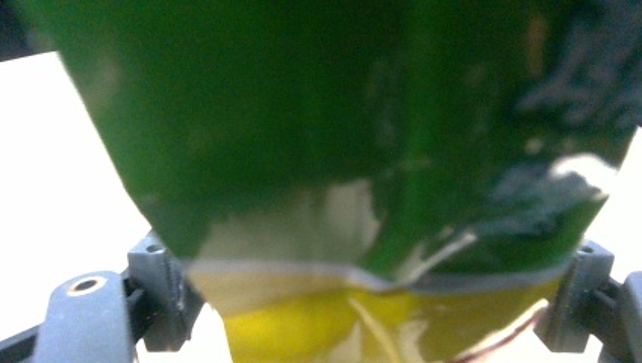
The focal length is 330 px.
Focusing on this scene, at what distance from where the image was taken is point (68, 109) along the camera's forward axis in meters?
0.348

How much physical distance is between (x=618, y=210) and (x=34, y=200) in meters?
0.388

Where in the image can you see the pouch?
(339,152)

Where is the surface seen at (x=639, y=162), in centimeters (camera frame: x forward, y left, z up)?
(27.1, -26.4, 1.6)

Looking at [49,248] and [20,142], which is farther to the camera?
[20,142]

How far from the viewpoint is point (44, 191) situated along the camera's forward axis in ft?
0.740

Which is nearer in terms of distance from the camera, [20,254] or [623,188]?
[20,254]

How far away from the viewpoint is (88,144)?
285 mm

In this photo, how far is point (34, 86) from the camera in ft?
1.331

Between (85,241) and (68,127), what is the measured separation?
0.189 metres

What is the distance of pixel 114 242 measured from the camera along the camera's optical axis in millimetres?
184

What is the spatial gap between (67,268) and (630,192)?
1.185ft

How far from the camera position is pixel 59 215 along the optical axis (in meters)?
0.204

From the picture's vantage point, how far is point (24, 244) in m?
0.182

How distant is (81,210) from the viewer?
208mm

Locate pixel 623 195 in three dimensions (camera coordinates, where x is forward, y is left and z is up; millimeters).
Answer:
(232, -214, -10)

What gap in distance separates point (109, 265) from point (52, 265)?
30 mm
